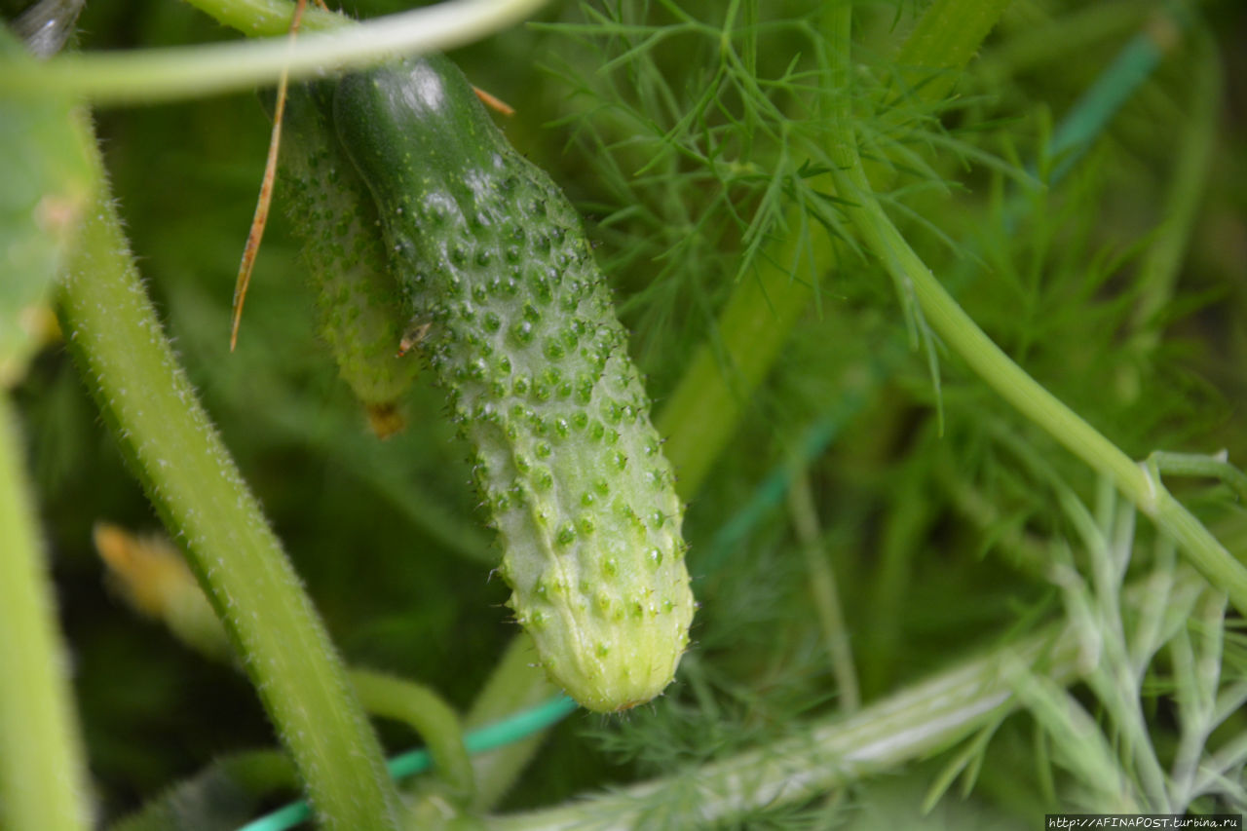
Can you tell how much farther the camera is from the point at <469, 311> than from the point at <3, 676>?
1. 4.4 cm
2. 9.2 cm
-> 1
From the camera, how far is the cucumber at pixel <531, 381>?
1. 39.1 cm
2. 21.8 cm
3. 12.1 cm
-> 2
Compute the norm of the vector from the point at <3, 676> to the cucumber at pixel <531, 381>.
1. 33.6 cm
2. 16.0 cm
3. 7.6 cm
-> 3
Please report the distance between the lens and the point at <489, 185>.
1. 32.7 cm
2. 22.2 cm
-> 2
